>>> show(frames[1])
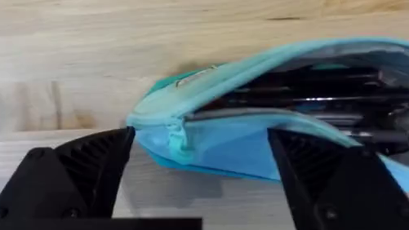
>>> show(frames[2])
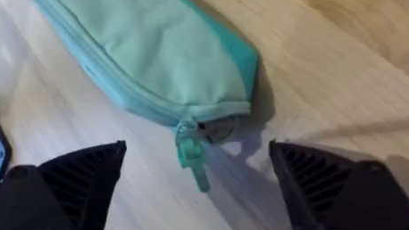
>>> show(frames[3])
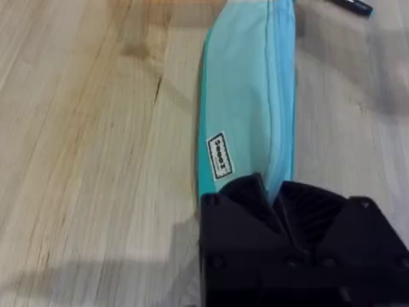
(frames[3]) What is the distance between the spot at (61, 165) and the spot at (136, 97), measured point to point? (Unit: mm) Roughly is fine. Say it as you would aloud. ninety-two millimetres
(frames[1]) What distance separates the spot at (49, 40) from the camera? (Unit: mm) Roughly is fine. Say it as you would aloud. two hundred seventy-three millimetres
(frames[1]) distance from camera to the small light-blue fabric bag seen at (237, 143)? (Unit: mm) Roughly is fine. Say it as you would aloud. two hundred six millimetres
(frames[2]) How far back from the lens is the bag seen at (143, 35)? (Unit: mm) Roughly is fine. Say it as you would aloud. one hundred ninety-seven millimetres
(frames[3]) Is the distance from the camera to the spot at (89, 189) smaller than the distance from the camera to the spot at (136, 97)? yes
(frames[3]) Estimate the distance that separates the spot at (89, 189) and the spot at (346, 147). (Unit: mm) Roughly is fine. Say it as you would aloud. two hundred forty-two millimetres
